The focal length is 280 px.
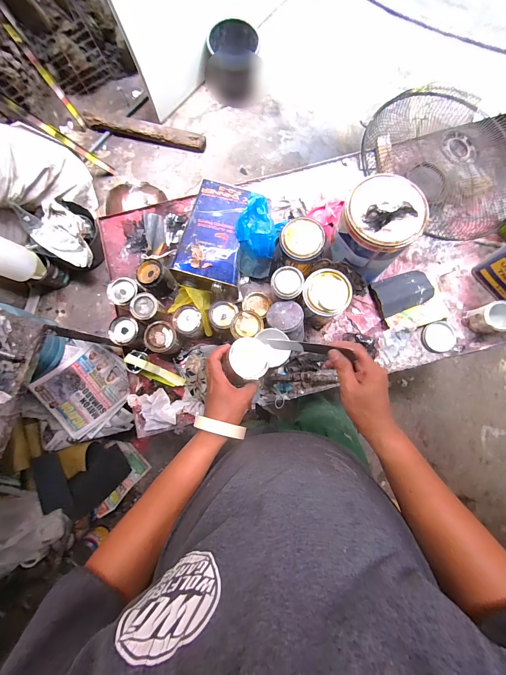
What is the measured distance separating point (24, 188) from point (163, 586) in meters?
1.64

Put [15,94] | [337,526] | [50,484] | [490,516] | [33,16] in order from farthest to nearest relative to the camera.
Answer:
[15,94] > [33,16] > [490,516] > [50,484] > [337,526]

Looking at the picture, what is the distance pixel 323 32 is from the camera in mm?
1769

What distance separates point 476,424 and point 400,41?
2211 mm

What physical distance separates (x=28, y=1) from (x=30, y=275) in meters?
1.31

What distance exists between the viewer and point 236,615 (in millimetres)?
212

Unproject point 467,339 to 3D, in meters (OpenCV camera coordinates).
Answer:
(0.551, 0.006, 0.724)

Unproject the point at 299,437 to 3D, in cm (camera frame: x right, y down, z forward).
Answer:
(7.3, 15.4, 43.6)

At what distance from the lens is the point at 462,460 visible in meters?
1.36

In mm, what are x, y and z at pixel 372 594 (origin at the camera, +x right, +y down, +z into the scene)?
(95, 204, 223)

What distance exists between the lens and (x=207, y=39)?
1.48 m

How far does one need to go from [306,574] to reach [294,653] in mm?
57

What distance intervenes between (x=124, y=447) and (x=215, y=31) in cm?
216.5

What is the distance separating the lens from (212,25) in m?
1.46

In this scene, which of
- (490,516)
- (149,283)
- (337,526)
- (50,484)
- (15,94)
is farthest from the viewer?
(15,94)

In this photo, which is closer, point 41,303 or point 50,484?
point 50,484

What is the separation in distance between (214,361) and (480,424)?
1508mm

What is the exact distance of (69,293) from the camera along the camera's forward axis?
153.7cm

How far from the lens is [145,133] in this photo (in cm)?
156.0

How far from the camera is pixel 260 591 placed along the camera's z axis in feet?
0.72

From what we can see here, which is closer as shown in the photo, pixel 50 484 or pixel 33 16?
pixel 50 484

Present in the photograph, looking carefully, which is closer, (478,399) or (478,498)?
(478,498)

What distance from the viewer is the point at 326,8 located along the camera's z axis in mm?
1743
